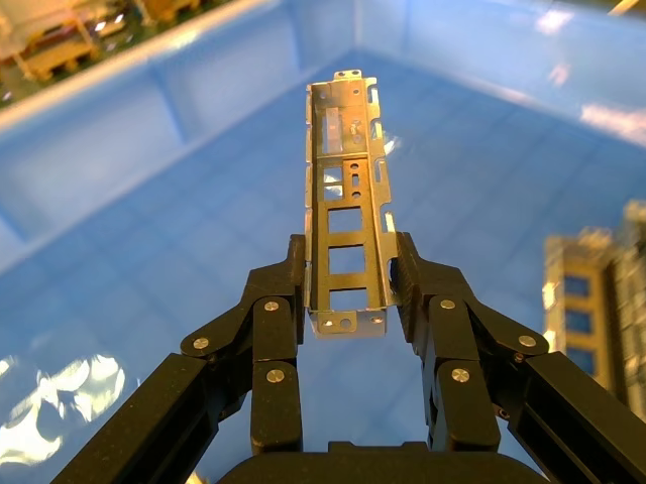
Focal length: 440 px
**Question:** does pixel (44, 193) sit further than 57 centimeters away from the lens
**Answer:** no

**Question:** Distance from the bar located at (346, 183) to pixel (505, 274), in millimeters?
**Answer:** 119 millimeters

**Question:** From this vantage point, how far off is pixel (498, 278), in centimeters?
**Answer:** 24.2 centimeters

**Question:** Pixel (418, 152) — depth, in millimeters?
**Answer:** 317 millimeters

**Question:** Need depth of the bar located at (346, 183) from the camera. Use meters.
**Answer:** 0.181 meters

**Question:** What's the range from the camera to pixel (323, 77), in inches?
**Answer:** 15.7 inches

